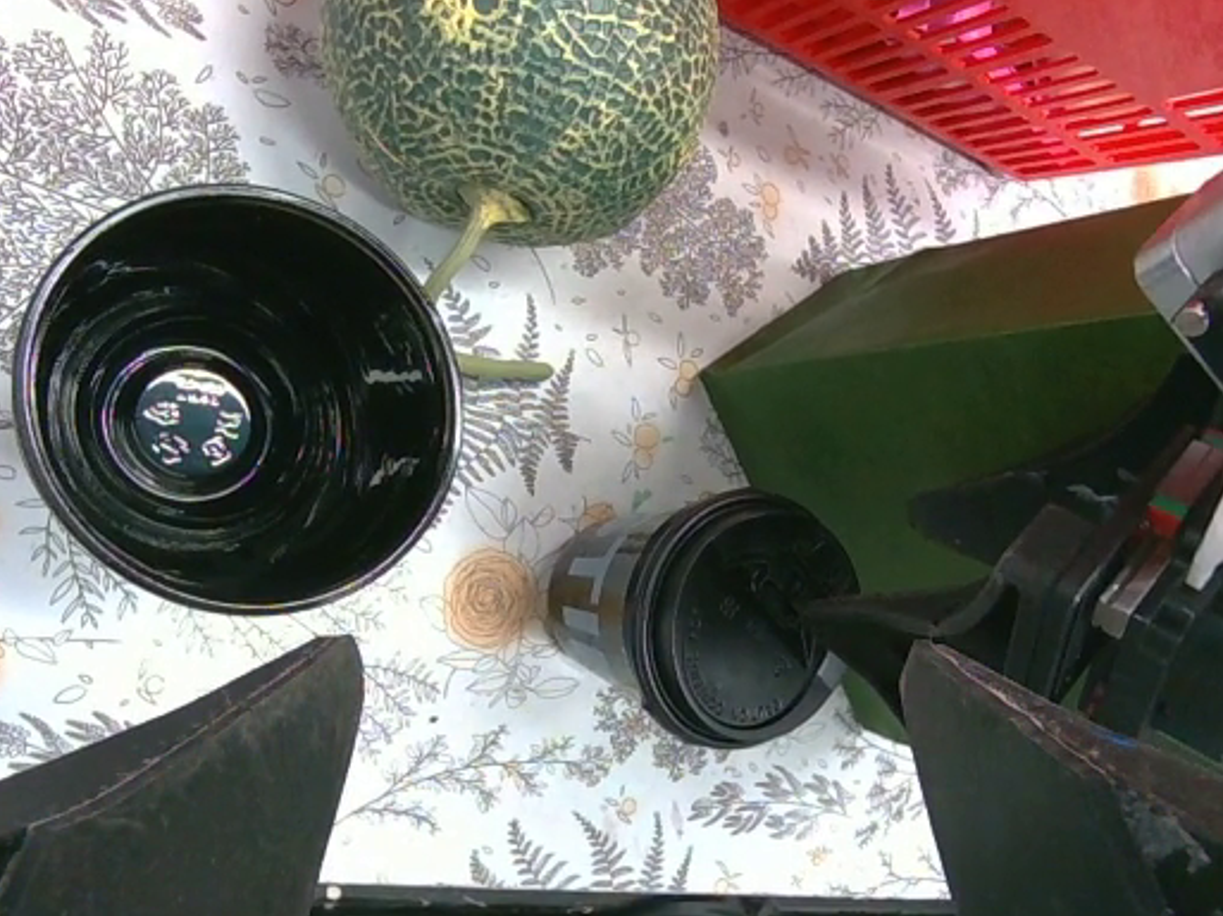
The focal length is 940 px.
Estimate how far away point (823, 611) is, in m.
0.283
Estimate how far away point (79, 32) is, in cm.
27.8
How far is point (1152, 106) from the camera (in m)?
0.400
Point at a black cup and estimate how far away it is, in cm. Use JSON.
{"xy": [239, 378], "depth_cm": 27.2}
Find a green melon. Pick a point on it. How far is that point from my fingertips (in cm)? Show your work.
Where the fingertips would meet: pixel (633, 665), depth ≈ 14.9 cm
Green melon: pixel (525, 103), depth ≈ 24.7 cm
Ahead = object depth - fingertip depth = 24.7 - 14.9 = 9.8 cm
Right of the fingertips ≈ -3.0 cm
Down from the fingertips ≈ -13.7 cm
Straight-line distance = √(ahead² + right² + down²) = √(9.8² + (-3.0)² + (-13.7)²) = 17.1 cm
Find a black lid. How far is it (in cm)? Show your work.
Pixel: (737, 664)
Opposite edges: (739, 744), (763, 495)
Span in the image = √((763 - 739)² + (744 - 495)²) = 250 px
Physical span ≈ 8.6 cm
Distance = focal length · physical span / span in the image = 940 · 8.6 / 250 = 32.3 cm
